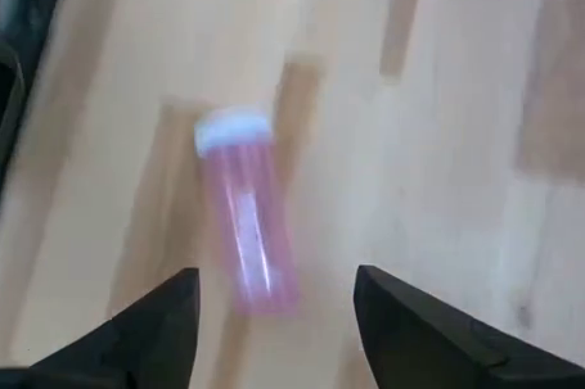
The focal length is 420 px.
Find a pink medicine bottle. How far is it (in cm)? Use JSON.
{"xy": [248, 225], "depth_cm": 14.4}
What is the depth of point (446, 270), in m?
0.142
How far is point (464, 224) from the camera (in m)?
0.143
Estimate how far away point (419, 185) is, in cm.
14.6
